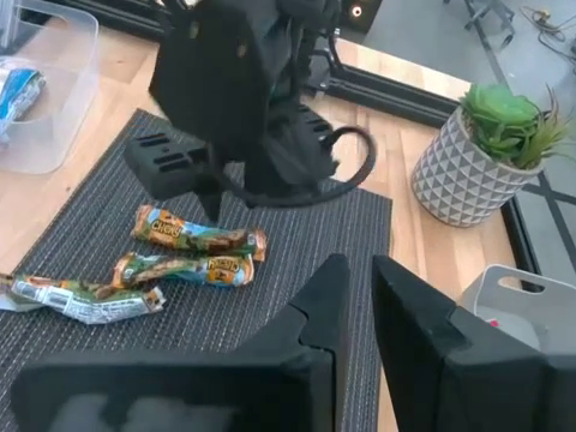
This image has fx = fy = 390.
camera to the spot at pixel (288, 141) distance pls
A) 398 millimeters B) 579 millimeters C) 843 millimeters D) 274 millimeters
D
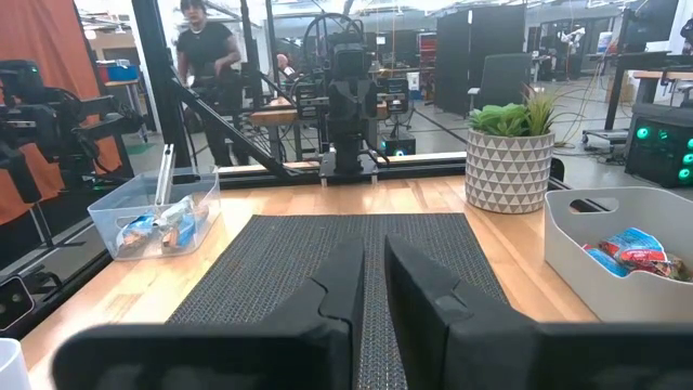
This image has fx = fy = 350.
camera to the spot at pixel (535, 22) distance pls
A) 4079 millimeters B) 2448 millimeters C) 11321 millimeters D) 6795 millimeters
A
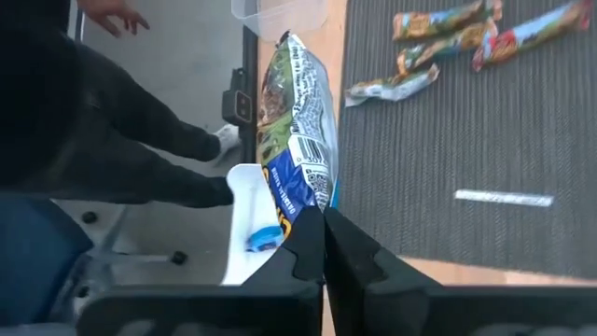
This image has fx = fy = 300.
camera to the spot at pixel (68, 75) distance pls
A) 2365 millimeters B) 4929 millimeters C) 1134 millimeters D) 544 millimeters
D
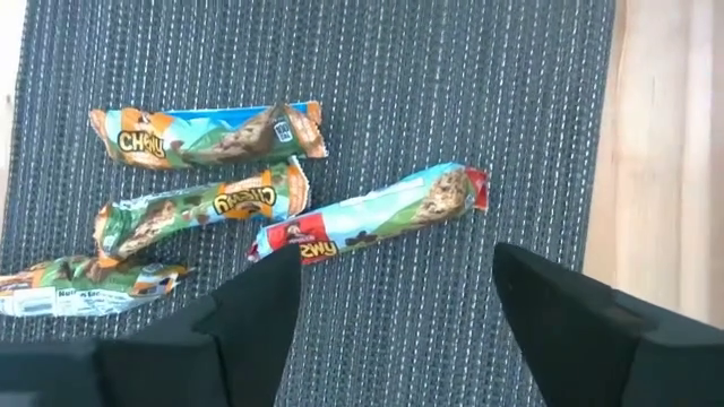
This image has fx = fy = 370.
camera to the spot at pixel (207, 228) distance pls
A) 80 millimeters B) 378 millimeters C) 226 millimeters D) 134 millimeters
C
